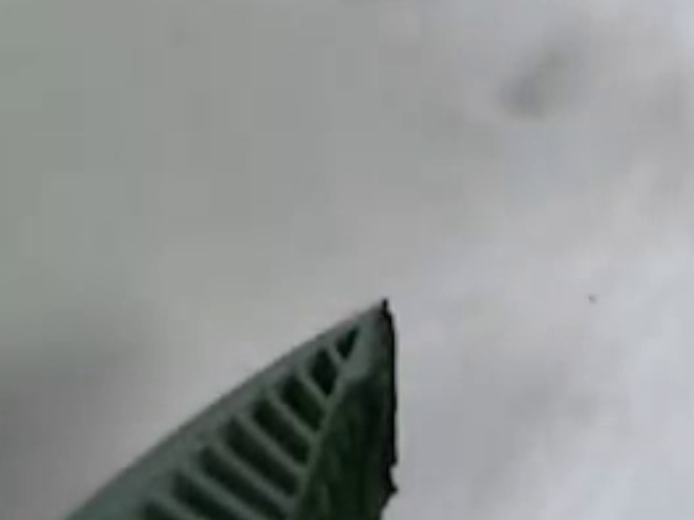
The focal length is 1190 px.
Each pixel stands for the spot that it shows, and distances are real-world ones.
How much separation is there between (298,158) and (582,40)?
0.125ft

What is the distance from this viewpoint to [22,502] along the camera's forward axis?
155 mm

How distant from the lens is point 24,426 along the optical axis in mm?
154

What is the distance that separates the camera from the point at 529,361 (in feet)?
0.485

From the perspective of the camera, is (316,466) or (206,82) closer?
(316,466)

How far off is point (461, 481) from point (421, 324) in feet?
0.065

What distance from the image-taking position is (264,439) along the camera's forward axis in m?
0.103

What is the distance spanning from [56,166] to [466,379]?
5.7 centimetres

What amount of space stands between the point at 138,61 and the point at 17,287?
32mm

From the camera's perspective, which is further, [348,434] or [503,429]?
[503,429]

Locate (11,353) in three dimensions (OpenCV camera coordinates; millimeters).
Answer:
(-41, 11, 154)

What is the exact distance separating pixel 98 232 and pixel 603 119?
6.4cm

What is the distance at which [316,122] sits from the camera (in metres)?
0.148

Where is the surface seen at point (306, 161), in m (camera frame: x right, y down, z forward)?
(-0.005, -0.012, 0.149)

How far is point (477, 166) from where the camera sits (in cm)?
14.7

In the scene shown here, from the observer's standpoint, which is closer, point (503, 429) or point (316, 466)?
point (316, 466)

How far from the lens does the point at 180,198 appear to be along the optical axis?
151 mm

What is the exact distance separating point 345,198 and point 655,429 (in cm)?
4.7

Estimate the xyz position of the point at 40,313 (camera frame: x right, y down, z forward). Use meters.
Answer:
(-0.038, 0.006, 0.154)

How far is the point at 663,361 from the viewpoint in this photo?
0.479ft

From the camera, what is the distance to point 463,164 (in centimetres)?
14.7
